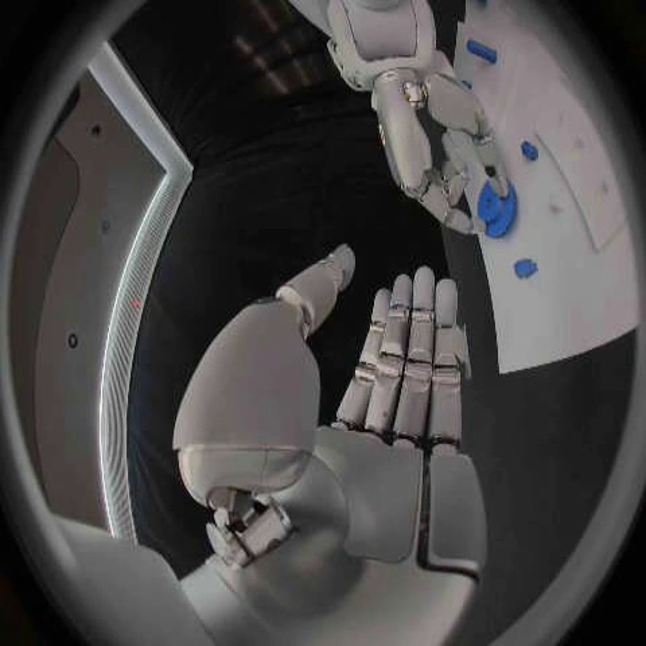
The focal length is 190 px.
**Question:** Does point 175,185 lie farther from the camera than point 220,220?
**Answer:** yes

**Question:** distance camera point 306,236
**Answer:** 78.7 cm

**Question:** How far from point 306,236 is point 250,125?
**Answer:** 115.5 cm

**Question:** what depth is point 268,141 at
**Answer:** 113.8 cm

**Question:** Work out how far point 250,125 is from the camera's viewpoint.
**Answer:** 109.8 cm

